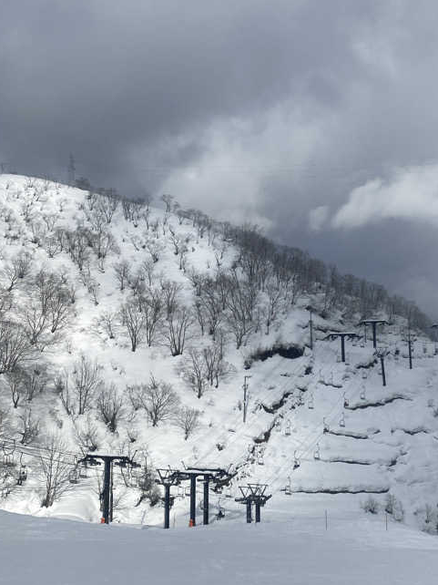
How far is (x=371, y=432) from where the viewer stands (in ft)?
244

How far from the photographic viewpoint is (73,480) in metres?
61.0

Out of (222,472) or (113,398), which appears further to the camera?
(113,398)

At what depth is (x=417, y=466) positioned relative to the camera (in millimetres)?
66934

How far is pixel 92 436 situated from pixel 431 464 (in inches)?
1431

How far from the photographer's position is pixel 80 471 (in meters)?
64.8

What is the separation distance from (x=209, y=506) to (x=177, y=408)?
56.3 ft

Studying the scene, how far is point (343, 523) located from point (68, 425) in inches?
1782

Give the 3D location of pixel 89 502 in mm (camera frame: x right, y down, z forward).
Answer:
(-11069, 18012, 58176)

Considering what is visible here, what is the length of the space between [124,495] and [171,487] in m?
5.42

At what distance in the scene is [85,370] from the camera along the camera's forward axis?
80164 millimetres

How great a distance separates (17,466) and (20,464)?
594mm

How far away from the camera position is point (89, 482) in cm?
6312

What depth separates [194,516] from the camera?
51711 mm

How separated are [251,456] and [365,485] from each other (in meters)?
13.1

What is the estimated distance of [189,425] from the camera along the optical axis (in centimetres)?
7446

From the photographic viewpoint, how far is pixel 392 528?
1154 inches

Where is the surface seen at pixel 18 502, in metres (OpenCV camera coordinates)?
(-16.44, 17.16, 56.01)

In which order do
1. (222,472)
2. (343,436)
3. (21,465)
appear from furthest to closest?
(343,436) → (21,465) → (222,472)

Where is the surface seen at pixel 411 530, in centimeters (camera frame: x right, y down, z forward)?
(880, 1078, 2935)

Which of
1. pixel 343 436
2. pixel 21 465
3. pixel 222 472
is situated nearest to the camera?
pixel 222 472

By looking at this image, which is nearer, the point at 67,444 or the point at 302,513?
the point at 302,513

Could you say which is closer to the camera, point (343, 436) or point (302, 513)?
point (302, 513)
